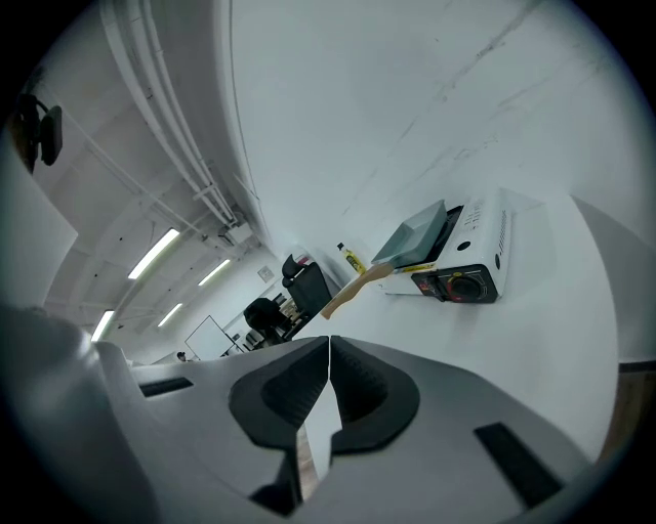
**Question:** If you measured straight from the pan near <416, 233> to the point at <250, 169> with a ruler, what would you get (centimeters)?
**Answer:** approx. 169.0 cm

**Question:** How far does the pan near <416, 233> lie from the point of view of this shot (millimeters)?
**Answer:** approx. 420 mm

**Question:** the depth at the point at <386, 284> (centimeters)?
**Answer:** approx. 38.4 cm

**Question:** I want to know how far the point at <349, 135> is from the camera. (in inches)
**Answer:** approx. 16.5 in

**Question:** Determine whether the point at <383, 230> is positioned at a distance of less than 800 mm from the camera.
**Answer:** yes

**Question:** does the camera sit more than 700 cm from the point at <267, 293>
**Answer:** no

